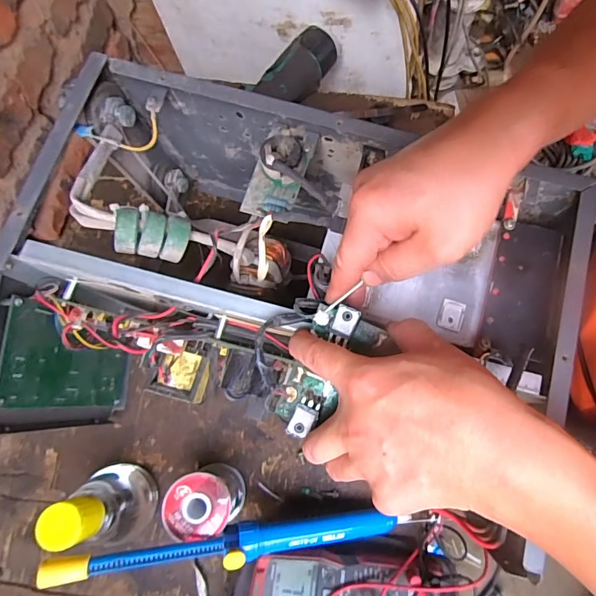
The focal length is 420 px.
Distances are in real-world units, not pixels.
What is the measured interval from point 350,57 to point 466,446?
1.890 feet

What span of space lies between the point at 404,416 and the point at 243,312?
153 mm

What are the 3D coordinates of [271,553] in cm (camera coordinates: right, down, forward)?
(-2.1, 24.8, 41.1)

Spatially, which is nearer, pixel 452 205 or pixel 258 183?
pixel 452 205

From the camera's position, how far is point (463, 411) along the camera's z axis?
0.192 meters

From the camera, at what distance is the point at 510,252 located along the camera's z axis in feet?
1.103

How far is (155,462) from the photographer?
499mm

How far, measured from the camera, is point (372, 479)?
221 mm

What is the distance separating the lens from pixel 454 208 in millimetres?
214

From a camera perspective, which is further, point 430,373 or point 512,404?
point 430,373

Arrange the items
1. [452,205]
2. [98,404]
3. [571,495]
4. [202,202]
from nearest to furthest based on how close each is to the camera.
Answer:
[571,495] < [452,205] < [98,404] < [202,202]

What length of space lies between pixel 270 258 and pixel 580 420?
323mm

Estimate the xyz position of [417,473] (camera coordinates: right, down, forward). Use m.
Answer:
(0.062, 0.090, 0.206)

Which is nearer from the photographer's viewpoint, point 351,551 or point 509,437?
point 509,437

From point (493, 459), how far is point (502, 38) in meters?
1.696

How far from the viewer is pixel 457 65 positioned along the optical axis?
1363 mm

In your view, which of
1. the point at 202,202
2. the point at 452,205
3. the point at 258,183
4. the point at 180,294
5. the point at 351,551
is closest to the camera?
the point at 452,205

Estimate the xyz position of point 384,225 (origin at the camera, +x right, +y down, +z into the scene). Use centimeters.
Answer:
(4.9, -3.9, 22.6)

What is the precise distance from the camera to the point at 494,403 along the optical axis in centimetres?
19.0

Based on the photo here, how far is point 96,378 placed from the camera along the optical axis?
468 millimetres

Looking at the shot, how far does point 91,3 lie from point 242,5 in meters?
0.326

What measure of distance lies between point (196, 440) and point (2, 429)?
0.605ft

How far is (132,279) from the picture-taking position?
34.0 cm
